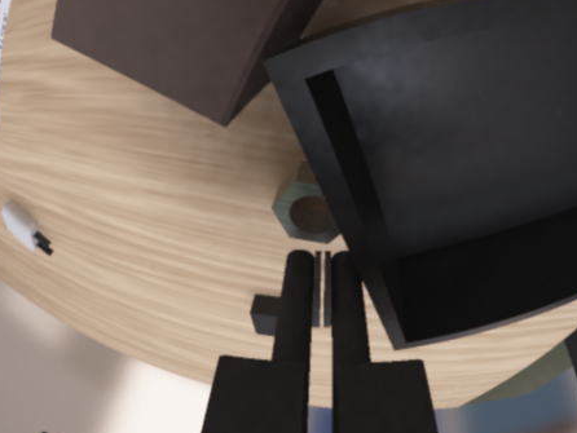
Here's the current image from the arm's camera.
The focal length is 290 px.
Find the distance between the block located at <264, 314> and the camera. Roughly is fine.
15 cm
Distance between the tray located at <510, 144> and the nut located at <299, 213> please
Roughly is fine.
8 cm
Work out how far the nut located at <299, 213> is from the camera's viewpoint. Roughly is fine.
11 cm
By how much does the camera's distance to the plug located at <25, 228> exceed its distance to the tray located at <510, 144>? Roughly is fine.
8 cm
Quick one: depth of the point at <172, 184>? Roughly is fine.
12 cm
